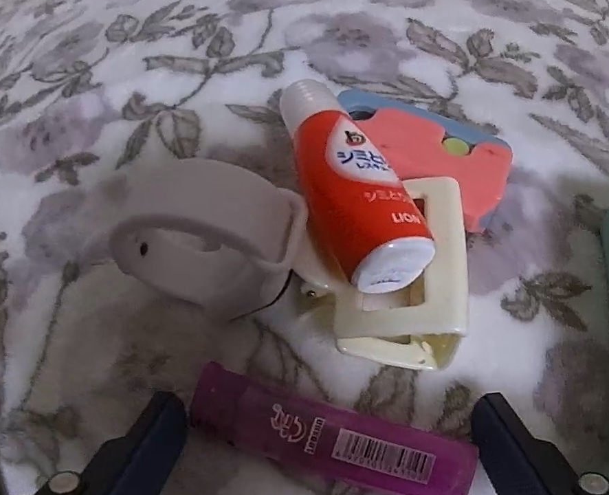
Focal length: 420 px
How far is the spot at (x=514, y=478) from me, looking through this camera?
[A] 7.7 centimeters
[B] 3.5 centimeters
[A]

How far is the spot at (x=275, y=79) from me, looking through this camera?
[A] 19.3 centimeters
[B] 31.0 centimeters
[A]

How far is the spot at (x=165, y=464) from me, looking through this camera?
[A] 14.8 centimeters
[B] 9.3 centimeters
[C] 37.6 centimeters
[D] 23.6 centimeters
[B]

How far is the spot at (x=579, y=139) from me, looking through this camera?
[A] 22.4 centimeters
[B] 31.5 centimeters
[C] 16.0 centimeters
[C]

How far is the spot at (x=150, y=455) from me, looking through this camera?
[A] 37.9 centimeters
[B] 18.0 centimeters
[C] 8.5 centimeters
[C]

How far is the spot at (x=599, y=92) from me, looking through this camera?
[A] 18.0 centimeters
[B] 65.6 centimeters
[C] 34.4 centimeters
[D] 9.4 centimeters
[A]

